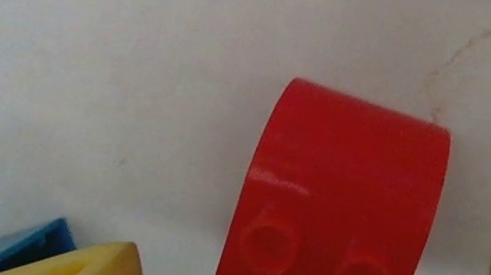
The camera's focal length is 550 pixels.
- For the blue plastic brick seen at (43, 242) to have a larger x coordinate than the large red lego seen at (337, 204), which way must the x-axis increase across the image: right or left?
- left
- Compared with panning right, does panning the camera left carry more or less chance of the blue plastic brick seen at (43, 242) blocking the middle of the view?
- more
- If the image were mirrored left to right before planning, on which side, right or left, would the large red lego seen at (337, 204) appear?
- left
